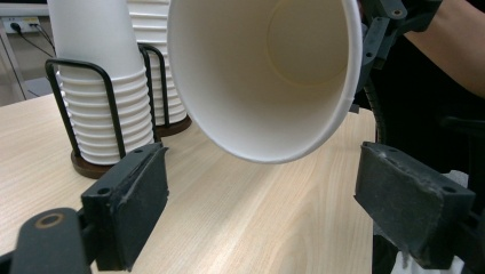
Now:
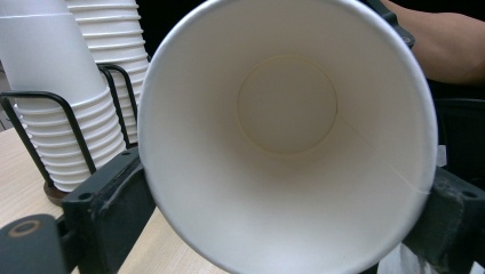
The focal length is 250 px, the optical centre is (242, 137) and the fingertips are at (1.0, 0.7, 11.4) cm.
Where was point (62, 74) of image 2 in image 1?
[106, 48]
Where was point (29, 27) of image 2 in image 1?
out of view
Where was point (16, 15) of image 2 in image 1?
out of view
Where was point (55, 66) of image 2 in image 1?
[101, 39]
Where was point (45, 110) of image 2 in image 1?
[85, 80]
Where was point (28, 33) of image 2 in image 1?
[80, 3]
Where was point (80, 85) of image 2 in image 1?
[121, 60]
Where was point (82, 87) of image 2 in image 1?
[123, 63]
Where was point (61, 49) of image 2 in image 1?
[109, 23]
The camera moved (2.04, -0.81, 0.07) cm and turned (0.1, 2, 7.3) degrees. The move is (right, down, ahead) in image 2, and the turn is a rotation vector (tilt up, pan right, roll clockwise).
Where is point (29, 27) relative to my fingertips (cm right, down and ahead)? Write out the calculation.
Same point in image 1: out of view, so can't triangulate
Depth by eye ~ 20.7 cm
Right of the camera ~ -17.9 cm
Down from the camera ~ -9.2 cm
From the fingertips = (right, down, depth) - fingertips = (-17.9, -9.2, 20.7) - (1.0, 0.7, 11.4) = (-18.9, -9.9, 9.3) cm
If I closed now, would that point be between the fingertips? no
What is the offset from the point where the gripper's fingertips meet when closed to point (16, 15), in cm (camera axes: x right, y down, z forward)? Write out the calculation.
Same point in image 1: out of view, so can't triangulate
Depth by eye ~ 20.3 cm
Right of the camera ~ -18.5 cm
Down from the camera ~ -10.0 cm
From the fingertips = (right, down, depth) - fingertips = (-18.5, -10.0, 20.3) - (1.0, 0.7, 11.4) = (-19.5, -10.7, 8.9) cm
If I closed now, would that point be between the fingertips? no
